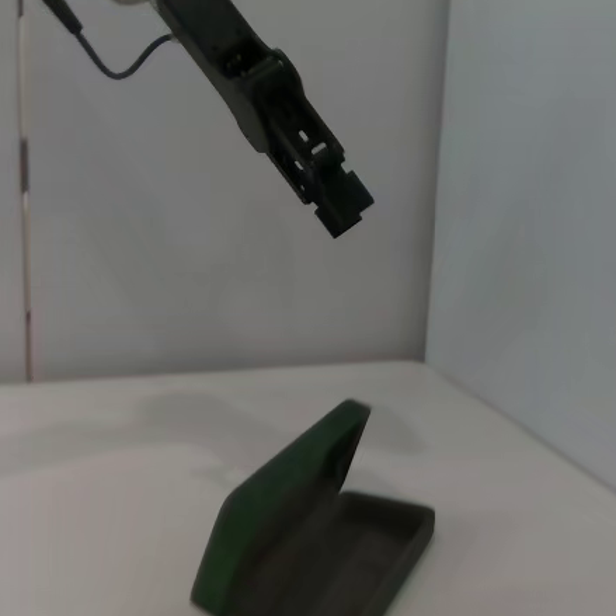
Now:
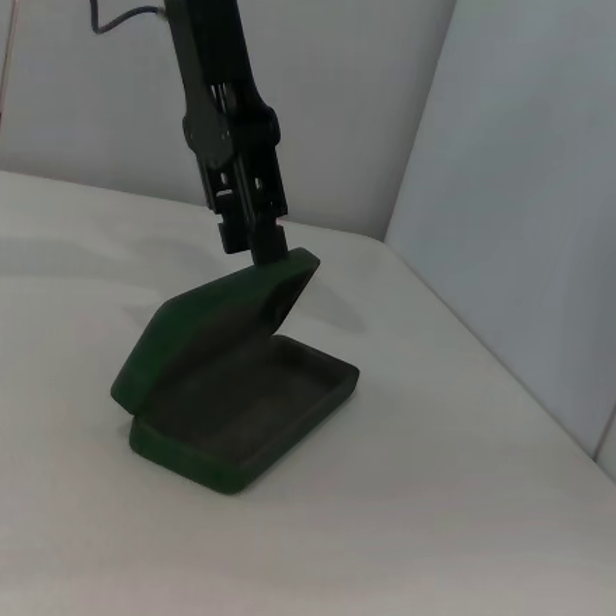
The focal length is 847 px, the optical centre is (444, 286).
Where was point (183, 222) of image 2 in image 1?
[223, 390]
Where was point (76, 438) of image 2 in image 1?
out of view
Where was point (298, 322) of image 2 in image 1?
[358, 468]
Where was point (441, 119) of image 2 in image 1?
[453, 230]
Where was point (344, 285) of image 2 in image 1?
[395, 417]
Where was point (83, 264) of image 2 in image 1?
[134, 460]
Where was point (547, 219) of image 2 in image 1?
[585, 307]
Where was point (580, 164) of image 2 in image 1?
[605, 247]
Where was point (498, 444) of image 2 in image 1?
[595, 555]
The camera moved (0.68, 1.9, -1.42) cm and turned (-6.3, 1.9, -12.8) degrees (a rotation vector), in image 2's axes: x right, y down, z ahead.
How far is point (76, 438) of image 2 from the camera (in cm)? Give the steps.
Same point in image 1: out of view, so can't triangulate
Depth ≈ 42.0 cm
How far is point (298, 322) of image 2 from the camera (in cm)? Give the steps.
Same point in image 1: (358, 468)
Lens distortion: small
With the camera's turn undone = (358, 468) rotated by (6.3, -1.9, 12.8) degrees = (304, 348)
Disparity in y = 348 − 322 = 26 px
Pixels from centre = 348 − 286 = 62 px
Depth = (focal length × move down − pixels from centre × move ahead) / disparity = (847 × 1.9 − 62 × (-1.42)) / 26 = (1609.3 − (-88.04)) / 26 = 1697.34 / 26 = 65.3 cm
